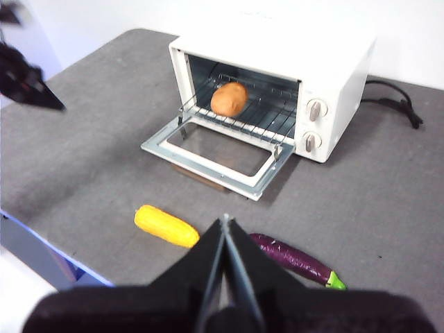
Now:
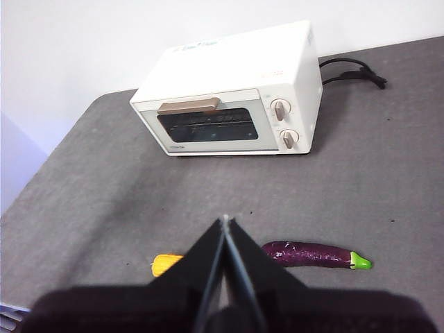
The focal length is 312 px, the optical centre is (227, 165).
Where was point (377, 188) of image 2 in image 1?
[376, 220]
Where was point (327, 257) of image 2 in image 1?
[307, 267]
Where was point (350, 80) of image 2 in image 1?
[388, 107]
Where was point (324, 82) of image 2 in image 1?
[362, 100]
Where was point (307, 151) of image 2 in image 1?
[323, 161]
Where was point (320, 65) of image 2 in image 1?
[366, 82]
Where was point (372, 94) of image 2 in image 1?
[403, 130]
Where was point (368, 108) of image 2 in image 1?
[395, 142]
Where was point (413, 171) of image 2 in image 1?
[416, 218]
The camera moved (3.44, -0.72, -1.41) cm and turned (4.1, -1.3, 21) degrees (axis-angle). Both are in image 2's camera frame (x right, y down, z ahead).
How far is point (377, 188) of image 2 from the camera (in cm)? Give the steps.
Same point in image 1: (376, 220)
Lens distortion: small
With the camera's turn undone = (376, 220) rotated by (-4.1, 1.3, -21) degrees = (400, 184)
Shift in x = 400 - 377 = 23 px
Pixels from centre = 400 - 227 = 173 px
Depth = (focal length × move right - pixels from centre × move ahead) / shift = (312 × 3.44 - 173 × (-1.41)) / 23 = (1073.28 - (-243.93)) / 23 = 1317.21 / 23 = 57.3 cm
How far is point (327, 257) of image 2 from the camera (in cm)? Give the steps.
Same point in image 1: (307, 267)
Lens distortion: small
With the camera's turn undone = (307, 267) rotated by (-4.1, 1.3, -21) degrees = (353, 254)
Shift in x = 353 - 327 = 26 px
Pixels from centre = 353 - 227 = 126 px
Depth = (focal length × move right - pixels from centre × move ahead) / shift = (312 × 3.44 - 126 × (-1.41)) / 26 = (1073.28 - (-177.66)) / 26 = 1250.94 / 26 = 48.1 cm
